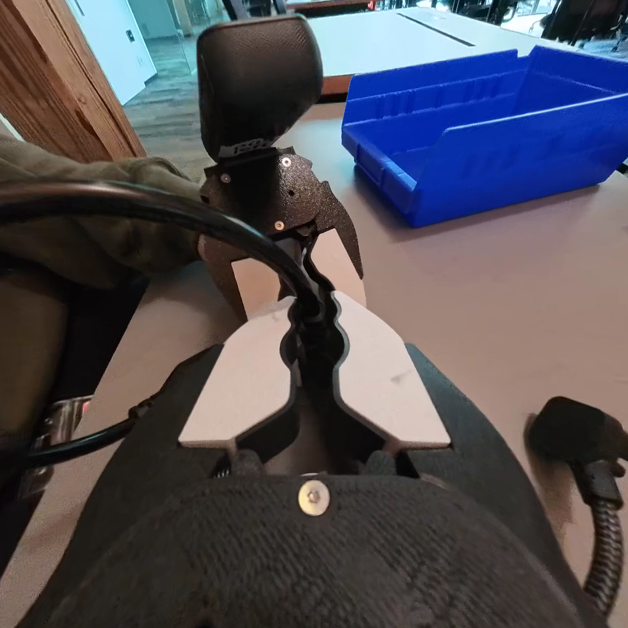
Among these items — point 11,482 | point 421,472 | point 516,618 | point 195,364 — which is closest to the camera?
point 516,618

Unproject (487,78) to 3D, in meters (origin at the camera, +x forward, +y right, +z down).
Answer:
(0.379, 0.250, -0.338)

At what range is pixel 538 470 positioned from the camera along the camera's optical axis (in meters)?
0.157

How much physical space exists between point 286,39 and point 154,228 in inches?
7.63

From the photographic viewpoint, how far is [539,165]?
0.276 m

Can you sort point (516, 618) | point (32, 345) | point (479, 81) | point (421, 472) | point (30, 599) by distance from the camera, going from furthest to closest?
1. point (479, 81)
2. point (32, 345)
3. point (30, 599)
4. point (421, 472)
5. point (516, 618)

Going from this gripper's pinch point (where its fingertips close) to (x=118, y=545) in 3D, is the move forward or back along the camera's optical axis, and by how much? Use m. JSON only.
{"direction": "back", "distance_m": 0.101}

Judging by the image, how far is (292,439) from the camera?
0.077m

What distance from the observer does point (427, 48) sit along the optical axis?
68.5 cm

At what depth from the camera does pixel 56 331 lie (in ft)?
0.847

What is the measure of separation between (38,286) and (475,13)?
202.18 inches

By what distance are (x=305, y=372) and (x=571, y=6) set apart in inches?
145.63

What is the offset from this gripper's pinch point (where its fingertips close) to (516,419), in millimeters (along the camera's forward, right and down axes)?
(31, 135, 78)

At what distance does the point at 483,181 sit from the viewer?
272 mm

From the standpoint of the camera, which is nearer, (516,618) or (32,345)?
(516,618)

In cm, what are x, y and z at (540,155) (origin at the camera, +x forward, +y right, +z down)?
(26.5, 22.7, -15.9)

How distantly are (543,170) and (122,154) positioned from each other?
889 mm

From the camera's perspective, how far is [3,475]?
18.5 cm

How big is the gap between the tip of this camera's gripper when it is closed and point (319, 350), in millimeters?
31

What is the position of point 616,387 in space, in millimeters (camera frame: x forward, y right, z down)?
(183, 210, 51)

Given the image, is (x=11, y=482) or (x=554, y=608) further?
(x=11, y=482)

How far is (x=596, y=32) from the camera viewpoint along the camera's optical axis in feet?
7.555

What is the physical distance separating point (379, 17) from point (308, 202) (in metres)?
1.635

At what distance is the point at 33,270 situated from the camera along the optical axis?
0.273 m

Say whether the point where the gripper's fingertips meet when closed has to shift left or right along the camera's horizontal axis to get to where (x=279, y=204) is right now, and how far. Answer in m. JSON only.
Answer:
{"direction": "left", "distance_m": 0.022}

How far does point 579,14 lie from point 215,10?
15.328 feet

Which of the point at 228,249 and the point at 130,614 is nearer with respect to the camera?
the point at 130,614
